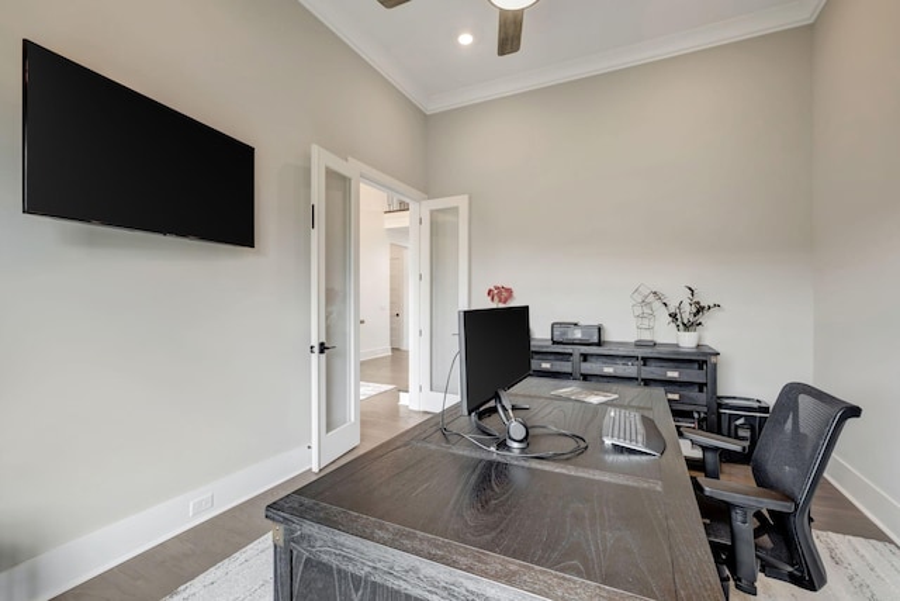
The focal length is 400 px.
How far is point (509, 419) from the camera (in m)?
1.307
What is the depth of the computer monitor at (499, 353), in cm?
141.3
